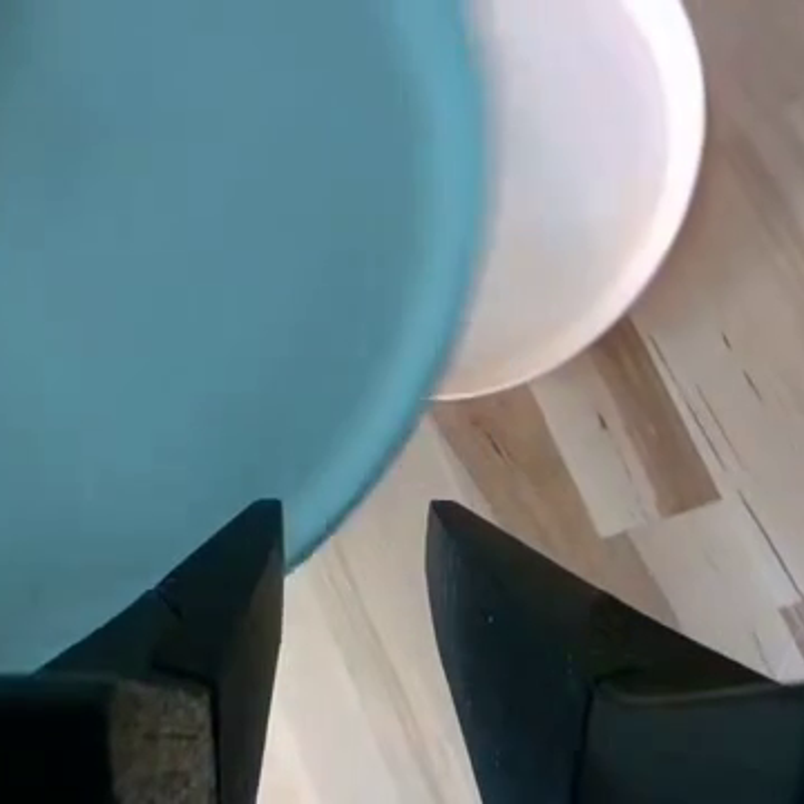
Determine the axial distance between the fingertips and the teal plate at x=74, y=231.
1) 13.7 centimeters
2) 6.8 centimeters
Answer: 2
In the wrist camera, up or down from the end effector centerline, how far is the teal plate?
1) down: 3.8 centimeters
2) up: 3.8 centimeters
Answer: 2
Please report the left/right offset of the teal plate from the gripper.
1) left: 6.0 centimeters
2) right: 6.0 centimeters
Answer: 1
